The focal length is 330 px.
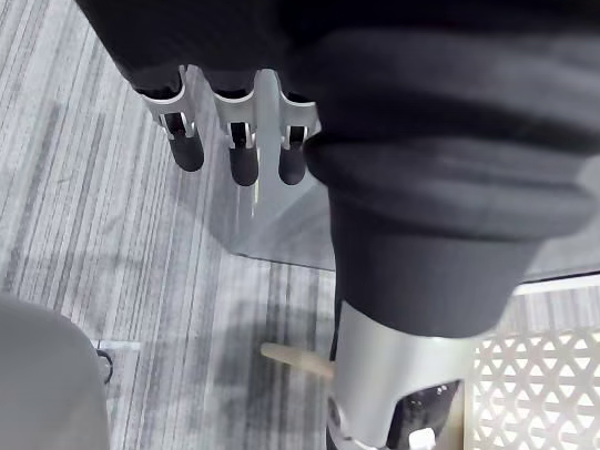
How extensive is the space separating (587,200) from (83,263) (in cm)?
61.1

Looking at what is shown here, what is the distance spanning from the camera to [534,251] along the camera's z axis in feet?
0.210

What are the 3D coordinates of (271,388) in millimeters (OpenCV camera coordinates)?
(-50, 285, 582)

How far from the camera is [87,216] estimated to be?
547 millimetres

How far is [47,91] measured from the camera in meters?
0.575

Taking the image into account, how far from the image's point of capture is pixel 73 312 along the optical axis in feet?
1.664

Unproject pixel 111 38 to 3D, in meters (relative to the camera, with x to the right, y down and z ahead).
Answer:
(-0.042, -0.041, 0.076)

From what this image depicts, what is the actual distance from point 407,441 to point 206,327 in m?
0.532

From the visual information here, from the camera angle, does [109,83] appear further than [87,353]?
Yes

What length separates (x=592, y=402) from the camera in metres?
0.267

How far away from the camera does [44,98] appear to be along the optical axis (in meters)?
0.571

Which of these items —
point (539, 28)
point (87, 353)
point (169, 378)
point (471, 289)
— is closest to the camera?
point (539, 28)

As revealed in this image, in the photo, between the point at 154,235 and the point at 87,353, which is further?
the point at 154,235

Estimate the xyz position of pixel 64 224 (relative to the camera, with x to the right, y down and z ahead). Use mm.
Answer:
(-367, -1, 533)

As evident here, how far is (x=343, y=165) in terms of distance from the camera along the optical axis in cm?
6.2

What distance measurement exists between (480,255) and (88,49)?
2.518 feet

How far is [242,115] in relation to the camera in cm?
14.4

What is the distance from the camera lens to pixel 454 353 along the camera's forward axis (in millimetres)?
72

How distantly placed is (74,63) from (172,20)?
697mm

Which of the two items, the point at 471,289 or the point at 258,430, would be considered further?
the point at 258,430

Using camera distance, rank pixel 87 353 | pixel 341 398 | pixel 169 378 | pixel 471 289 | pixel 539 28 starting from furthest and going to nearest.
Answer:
1. pixel 169 378
2. pixel 87 353
3. pixel 341 398
4. pixel 471 289
5. pixel 539 28

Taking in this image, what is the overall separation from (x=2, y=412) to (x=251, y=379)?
47.9cm

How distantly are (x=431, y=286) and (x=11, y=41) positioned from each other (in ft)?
2.597
